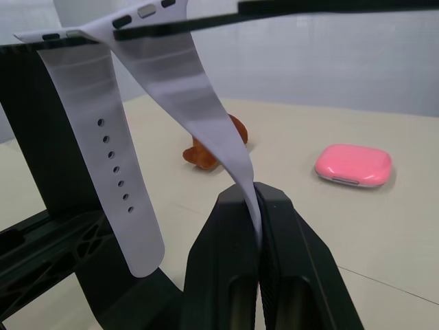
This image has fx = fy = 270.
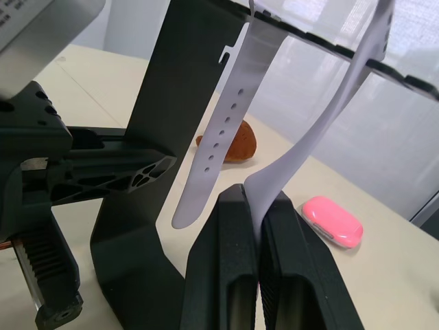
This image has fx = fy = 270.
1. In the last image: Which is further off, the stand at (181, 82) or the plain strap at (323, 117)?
stand
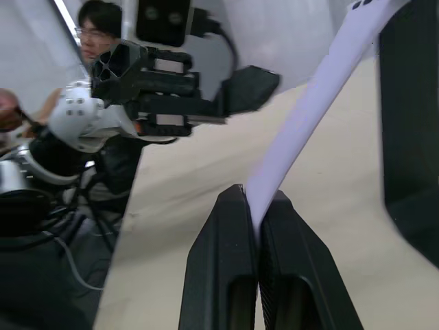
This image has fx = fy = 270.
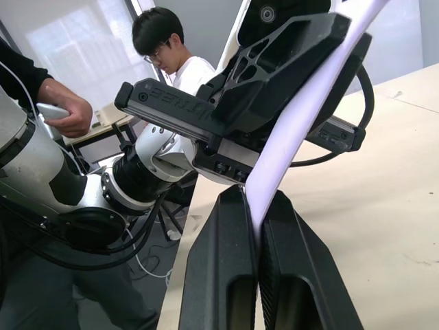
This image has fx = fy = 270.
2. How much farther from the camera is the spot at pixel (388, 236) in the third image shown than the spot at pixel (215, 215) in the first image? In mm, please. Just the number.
150
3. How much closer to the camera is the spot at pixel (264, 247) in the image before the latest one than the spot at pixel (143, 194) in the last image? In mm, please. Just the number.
215
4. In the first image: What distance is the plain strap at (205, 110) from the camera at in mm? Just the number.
65
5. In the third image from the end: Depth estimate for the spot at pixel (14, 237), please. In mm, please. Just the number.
100
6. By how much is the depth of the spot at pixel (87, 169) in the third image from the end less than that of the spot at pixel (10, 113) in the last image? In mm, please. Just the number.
109
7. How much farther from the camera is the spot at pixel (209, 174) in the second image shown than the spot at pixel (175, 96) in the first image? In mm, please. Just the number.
61
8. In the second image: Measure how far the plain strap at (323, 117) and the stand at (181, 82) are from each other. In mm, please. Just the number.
80
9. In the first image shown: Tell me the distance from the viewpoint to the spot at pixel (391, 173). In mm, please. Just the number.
314
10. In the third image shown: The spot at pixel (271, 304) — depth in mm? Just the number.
62
